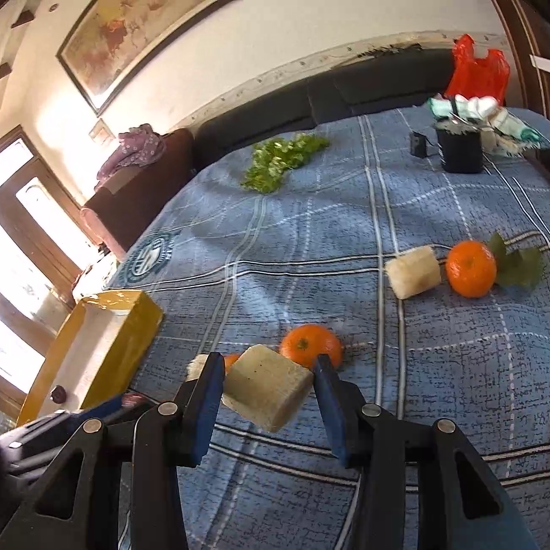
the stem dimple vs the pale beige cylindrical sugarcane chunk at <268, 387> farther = The stem dimple
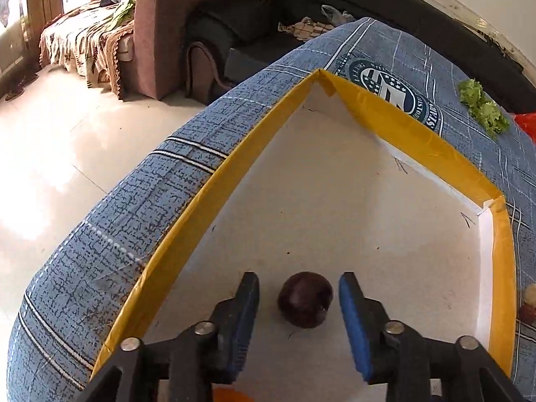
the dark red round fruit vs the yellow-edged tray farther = The yellow-edged tray
